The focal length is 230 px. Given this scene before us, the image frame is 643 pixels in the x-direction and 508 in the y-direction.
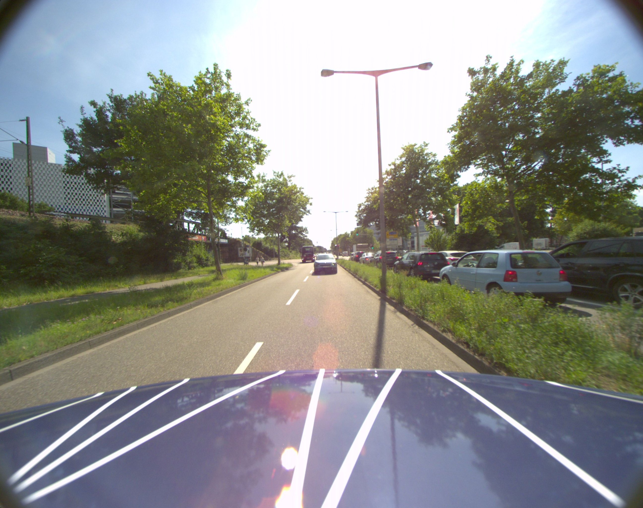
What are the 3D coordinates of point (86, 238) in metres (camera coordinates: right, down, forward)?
(-18.72, -1.47, 17.92)

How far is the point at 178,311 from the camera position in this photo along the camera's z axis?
6.68 meters

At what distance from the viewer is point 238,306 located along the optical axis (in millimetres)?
7558

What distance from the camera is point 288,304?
24.7 ft

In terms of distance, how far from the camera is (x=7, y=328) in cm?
506

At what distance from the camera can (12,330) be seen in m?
4.90

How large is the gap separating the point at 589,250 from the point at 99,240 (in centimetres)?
3056

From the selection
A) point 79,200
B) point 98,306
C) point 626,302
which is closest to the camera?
point 626,302

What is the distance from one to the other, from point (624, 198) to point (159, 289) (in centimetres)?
2398

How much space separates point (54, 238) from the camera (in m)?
15.8

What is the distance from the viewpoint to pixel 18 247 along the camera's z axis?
13826mm

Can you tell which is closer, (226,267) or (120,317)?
(120,317)

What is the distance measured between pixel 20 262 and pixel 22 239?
2704 millimetres

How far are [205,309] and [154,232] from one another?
20.2m

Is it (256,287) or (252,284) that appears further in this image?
(252,284)

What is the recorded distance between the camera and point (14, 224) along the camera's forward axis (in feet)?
56.4

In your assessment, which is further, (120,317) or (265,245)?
(265,245)

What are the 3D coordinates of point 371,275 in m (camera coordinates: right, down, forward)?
(2.67, 1.06, 12.30)

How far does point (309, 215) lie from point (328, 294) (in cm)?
2371

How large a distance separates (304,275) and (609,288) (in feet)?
48.0

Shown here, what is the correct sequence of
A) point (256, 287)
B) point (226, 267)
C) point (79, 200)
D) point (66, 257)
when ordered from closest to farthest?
point (256, 287) → point (66, 257) → point (226, 267) → point (79, 200)

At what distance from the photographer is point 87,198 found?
6561 cm

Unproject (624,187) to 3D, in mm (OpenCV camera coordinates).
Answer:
(14385, -3266, 10780)
